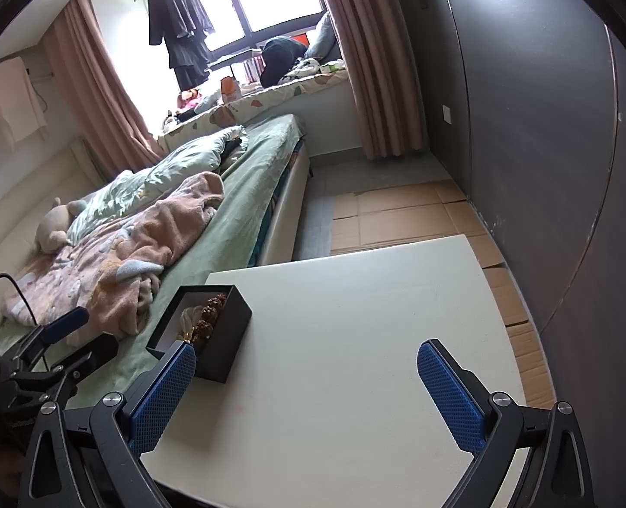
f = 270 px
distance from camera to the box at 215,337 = 0.28 m
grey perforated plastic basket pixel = No grey perforated plastic basket visible
